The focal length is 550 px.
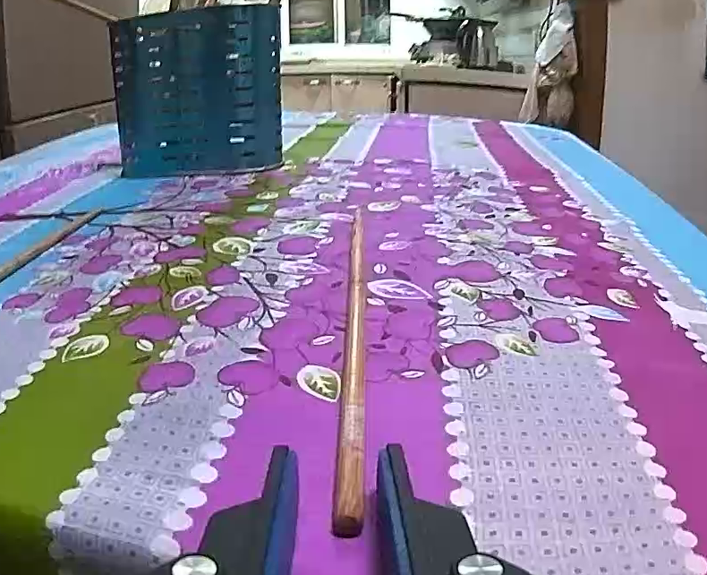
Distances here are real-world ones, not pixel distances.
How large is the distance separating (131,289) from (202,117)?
0.233 m

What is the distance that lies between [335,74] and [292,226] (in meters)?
3.088

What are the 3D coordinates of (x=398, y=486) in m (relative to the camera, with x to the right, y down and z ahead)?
(0.009, 0.039, 0.104)

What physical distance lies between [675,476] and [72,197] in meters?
0.435

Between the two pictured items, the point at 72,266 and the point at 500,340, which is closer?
the point at 500,340

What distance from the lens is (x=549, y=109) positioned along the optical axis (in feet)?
5.054

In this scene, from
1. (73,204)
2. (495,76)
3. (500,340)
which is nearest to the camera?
(500,340)

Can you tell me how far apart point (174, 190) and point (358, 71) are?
2.965 m

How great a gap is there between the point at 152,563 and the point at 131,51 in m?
0.417

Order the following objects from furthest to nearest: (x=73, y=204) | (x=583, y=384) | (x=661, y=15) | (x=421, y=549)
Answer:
1. (x=661, y=15)
2. (x=73, y=204)
3. (x=583, y=384)
4. (x=421, y=549)

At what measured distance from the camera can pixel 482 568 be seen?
0.074 metres

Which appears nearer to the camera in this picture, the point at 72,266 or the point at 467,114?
the point at 72,266

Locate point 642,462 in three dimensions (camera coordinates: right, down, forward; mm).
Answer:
(81, 47, 132)

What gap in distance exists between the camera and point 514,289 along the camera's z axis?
235 millimetres

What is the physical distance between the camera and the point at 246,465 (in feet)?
0.443

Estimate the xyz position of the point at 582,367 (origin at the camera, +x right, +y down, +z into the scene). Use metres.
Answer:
(0.080, 0.027, 0.178)

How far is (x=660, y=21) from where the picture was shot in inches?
52.14

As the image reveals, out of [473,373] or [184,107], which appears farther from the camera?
[184,107]

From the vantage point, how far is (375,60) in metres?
3.214

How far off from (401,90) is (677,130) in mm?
918

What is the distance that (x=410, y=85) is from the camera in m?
1.749

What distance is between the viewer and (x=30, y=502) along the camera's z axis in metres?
0.117

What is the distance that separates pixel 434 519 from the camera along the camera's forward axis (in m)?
0.093
